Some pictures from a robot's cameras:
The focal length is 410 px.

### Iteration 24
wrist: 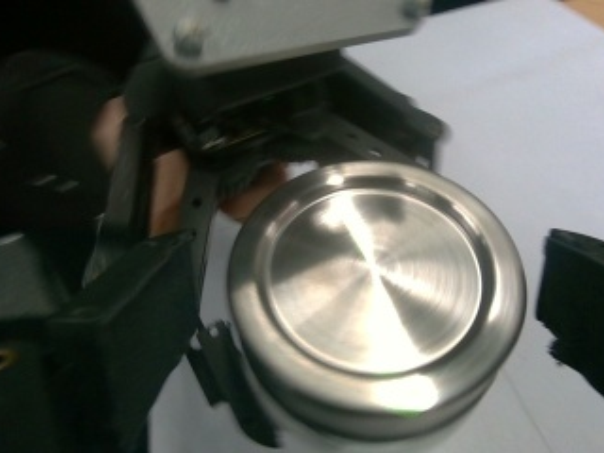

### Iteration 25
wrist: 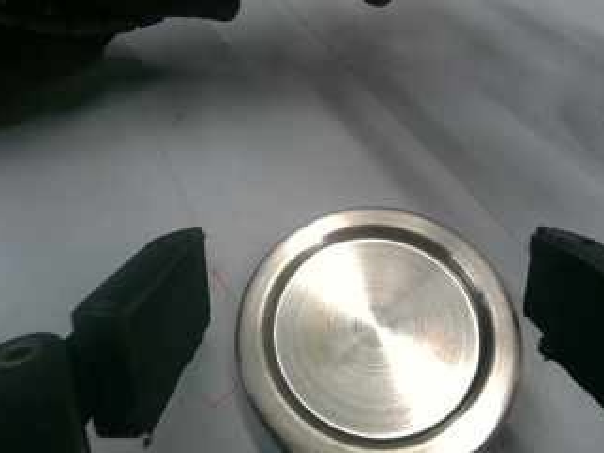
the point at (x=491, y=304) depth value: 102 mm
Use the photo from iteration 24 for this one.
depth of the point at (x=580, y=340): 78 mm
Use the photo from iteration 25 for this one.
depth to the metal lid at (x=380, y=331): 103 mm
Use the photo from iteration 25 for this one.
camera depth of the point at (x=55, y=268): 144 mm
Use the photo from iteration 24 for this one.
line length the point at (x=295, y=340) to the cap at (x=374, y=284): 22 mm
